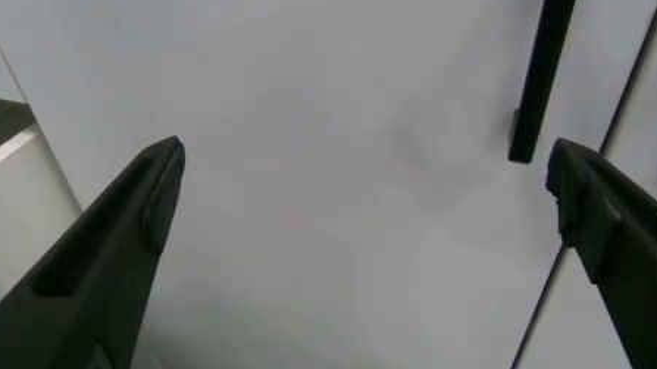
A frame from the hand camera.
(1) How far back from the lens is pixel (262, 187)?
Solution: ~0.335 m
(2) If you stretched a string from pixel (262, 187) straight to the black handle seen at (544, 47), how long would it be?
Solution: ~0.207 m
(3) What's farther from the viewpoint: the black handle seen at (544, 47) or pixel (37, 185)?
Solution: Pixel (37, 185)
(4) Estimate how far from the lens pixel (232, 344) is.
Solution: ~0.516 m
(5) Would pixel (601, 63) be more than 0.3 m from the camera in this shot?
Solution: No
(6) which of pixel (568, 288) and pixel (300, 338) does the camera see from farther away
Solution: Pixel (300, 338)
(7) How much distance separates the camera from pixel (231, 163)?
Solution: ~0.330 m
